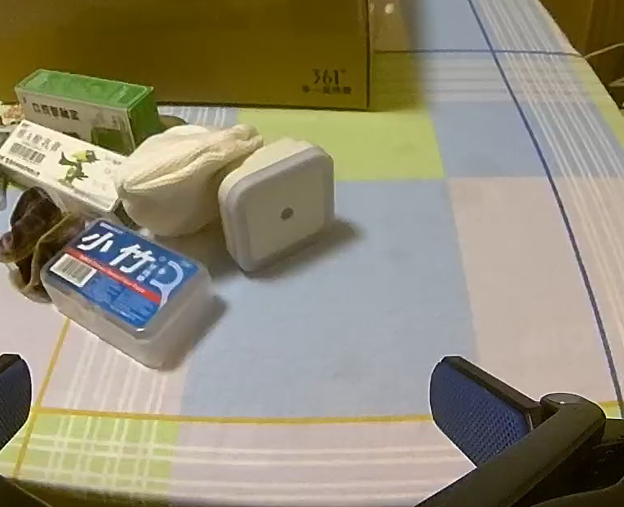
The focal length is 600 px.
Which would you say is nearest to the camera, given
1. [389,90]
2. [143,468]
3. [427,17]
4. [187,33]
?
[143,468]

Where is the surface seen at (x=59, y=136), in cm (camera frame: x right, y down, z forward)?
(-17.5, -8.1, 39.6)

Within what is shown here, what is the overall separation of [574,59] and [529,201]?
0.709 ft

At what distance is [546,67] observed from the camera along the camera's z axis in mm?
503

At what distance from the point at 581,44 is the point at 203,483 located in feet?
3.438

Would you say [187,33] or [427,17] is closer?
[187,33]

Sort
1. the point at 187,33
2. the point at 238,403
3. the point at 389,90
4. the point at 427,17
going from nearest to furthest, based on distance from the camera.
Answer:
the point at 238,403 → the point at 187,33 → the point at 389,90 → the point at 427,17

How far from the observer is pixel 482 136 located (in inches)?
17.19

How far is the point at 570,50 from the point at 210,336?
43.2 cm

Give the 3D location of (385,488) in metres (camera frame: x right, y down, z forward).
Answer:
(0.035, 0.107, 0.263)

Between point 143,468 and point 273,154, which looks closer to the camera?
point 143,468

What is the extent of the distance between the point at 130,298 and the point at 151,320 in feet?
0.059

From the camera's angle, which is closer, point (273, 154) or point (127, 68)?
point (273, 154)

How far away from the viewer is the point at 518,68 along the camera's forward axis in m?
0.502

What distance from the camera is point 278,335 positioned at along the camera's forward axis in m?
0.322

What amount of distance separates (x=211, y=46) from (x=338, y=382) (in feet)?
0.882

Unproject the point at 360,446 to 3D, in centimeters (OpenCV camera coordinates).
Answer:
(2.4, 9.1, 27.8)

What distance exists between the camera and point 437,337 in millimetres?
318

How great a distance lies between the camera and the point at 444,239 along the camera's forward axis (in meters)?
0.366

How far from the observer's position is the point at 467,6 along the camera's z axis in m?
0.586

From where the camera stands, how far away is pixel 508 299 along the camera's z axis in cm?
33.3

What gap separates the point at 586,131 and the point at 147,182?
13.18 inches

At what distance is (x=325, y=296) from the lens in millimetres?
339
